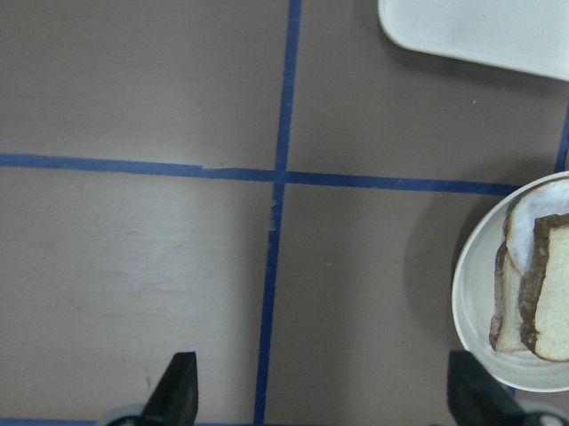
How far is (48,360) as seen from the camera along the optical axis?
0.36 metres

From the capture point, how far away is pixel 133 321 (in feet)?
1.18

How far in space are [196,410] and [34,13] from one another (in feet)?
1.03

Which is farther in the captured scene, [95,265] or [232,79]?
[95,265]

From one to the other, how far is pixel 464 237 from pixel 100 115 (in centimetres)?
32.0

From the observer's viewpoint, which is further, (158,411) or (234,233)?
(234,233)

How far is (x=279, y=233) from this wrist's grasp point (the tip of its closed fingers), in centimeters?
19.7

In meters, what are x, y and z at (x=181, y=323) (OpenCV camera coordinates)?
(-0.093, 0.096, 0.364)

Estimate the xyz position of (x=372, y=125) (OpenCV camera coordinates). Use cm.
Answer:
(7.0, -7.3, 33.8)

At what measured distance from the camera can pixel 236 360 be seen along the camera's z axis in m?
0.37

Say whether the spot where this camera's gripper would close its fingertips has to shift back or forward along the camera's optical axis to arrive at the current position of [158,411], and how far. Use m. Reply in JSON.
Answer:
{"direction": "back", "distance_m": 0.050}

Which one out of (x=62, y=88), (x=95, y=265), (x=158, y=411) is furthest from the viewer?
(x=95, y=265)

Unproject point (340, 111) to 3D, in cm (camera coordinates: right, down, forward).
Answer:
(4.4, -8.4, 33.4)

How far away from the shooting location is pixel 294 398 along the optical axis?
0.39m

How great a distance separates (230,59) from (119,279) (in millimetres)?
204

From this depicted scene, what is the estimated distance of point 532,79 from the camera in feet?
1.11

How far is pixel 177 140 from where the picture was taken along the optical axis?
0.33 meters

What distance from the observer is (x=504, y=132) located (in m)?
0.34

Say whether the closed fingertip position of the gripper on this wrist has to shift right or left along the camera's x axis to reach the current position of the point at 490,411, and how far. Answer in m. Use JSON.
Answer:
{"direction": "right", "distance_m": 0.044}

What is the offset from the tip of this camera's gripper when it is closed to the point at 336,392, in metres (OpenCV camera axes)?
(0.034, 0.110, 0.226)

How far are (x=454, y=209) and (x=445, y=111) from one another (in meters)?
0.08

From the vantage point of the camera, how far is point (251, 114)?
33.1 cm

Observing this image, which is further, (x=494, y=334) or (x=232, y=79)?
(x=494, y=334)

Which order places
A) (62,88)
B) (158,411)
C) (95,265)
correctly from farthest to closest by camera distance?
(95,265) → (62,88) → (158,411)

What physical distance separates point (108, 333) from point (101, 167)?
0.15m

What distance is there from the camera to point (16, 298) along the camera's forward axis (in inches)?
13.81
